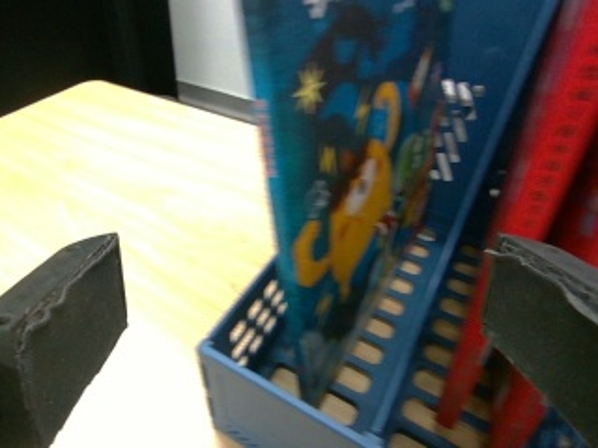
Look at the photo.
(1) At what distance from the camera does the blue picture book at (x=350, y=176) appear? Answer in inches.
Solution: 7.9 in
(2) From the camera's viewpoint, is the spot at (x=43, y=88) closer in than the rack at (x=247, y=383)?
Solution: No
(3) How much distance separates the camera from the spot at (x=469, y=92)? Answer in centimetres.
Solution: 31.2 cm
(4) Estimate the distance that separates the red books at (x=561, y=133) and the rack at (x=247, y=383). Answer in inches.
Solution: 5.9 in
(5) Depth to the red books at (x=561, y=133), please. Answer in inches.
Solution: 5.1 in
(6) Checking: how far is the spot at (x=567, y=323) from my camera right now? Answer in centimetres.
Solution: 7.1 cm
